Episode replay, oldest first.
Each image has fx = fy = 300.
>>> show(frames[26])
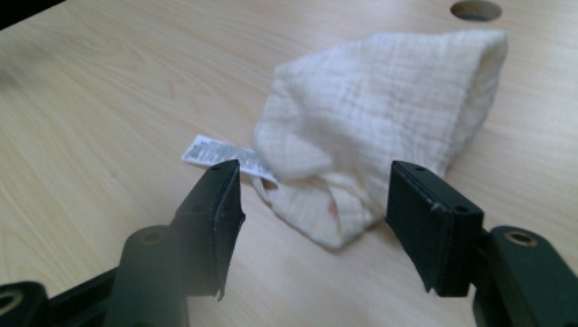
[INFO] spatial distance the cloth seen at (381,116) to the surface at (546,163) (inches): 4.7
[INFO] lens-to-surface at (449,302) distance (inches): 6.0
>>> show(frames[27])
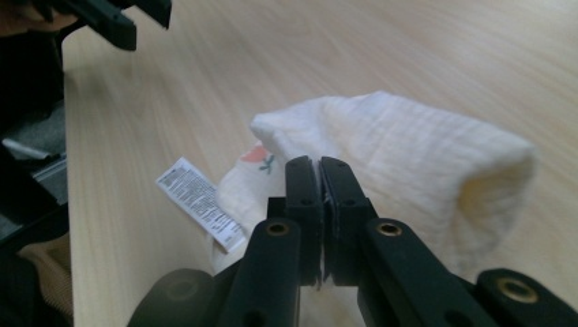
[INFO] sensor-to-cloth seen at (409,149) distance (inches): 5.4
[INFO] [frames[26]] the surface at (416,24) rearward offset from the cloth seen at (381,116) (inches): 5.2
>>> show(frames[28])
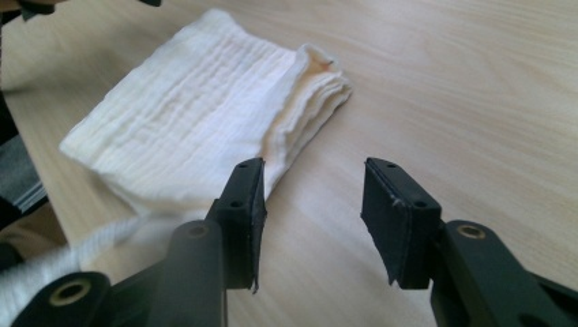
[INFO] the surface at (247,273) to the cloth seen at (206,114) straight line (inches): 5.8
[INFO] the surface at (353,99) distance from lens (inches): 7.3
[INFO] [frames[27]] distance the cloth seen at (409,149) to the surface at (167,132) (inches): 7.9
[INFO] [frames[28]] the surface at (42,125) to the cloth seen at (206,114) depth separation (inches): 2.3
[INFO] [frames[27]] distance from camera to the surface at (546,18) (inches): 9.9
